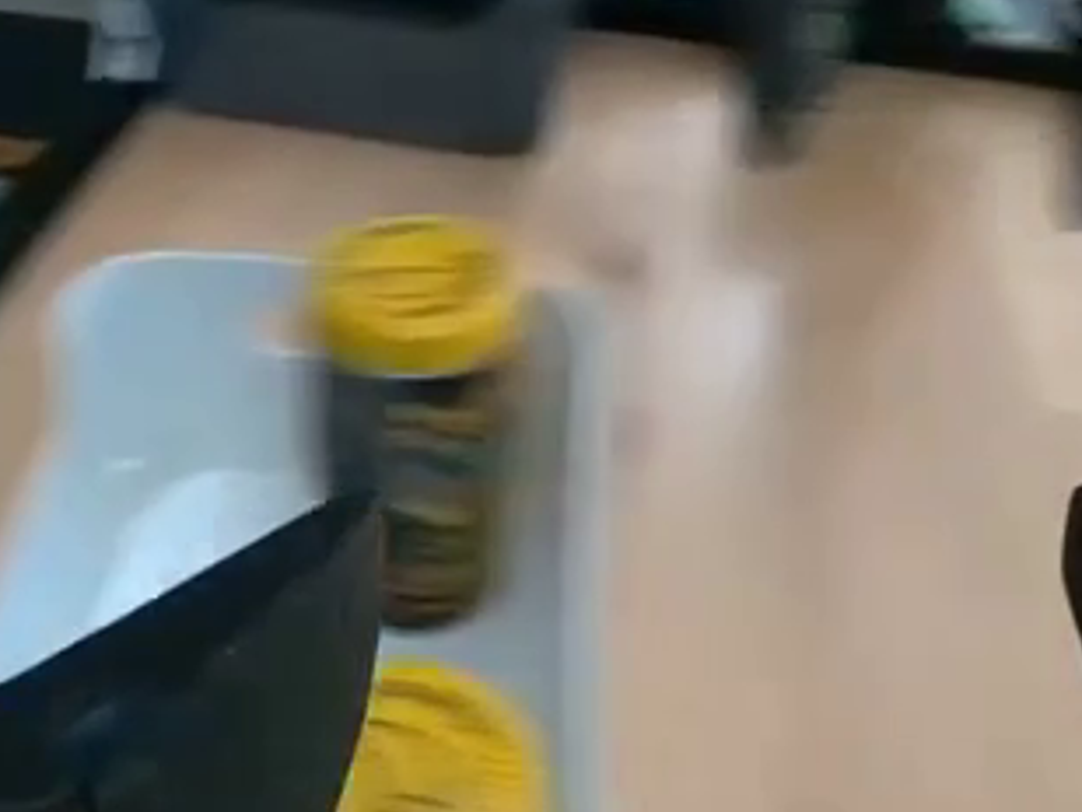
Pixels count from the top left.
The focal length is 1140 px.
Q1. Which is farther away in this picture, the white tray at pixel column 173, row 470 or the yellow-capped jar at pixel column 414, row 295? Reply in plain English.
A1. The white tray, it's more distant.

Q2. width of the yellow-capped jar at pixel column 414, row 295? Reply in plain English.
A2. 0.042 meters, roughly.

